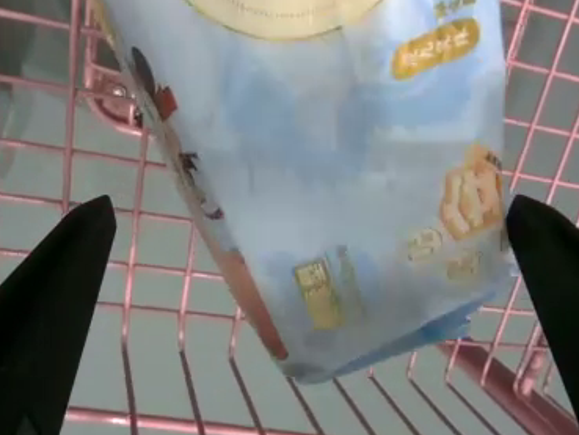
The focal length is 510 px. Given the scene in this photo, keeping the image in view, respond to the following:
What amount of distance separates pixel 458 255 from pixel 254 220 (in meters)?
0.05

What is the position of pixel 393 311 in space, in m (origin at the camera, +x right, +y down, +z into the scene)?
(0.024, 0.023, 0.122)

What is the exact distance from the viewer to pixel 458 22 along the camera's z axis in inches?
4.17

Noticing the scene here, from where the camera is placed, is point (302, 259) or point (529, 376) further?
point (529, 376)

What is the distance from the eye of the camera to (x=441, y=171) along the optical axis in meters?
0.11

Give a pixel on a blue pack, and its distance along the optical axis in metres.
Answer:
(349,154), 0.108 metres

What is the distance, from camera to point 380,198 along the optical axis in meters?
0.11

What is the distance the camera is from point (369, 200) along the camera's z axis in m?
0.11

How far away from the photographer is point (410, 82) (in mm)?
106

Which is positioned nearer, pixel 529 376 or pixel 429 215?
pixel 429 215

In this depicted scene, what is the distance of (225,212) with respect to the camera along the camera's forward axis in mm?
106

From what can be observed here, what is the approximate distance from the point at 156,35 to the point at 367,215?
0.185 feet

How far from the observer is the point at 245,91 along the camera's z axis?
9.9 cm

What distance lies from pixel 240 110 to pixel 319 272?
39mm

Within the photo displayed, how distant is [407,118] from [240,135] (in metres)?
0.04

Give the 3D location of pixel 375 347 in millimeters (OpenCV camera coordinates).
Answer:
(21, 32, 125)

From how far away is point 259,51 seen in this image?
9.8 cm
